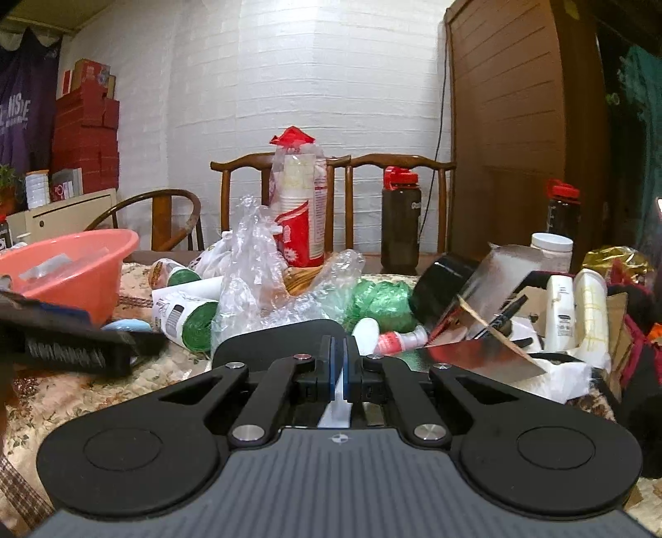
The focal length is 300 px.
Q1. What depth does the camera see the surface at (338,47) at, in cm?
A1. Its depth is about 112.9 cm.

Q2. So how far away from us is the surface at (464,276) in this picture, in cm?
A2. 23.8 cm or so.

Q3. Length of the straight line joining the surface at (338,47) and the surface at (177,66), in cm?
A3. Around 81.8 cm.

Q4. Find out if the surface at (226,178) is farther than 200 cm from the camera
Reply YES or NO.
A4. NO

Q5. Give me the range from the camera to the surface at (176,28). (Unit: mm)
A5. It's 1082 mm away.

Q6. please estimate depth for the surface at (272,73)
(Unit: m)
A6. Its depth is about 1.160 m.

